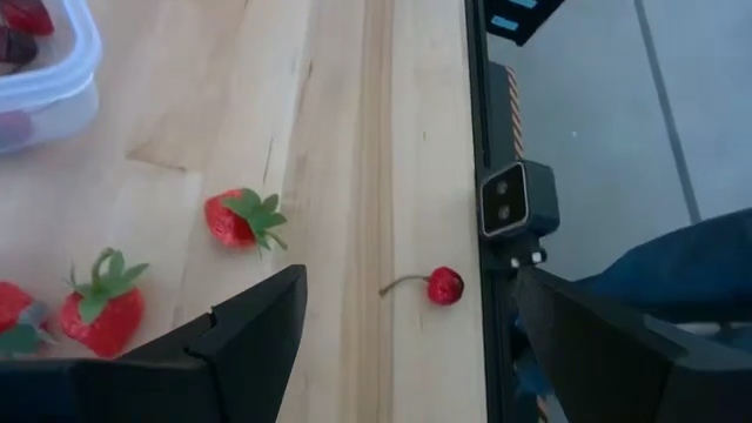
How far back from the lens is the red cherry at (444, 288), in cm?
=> 24.9 centimetres
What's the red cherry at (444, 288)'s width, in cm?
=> 2.4 centimetres
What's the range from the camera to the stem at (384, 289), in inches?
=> 9.9 inches
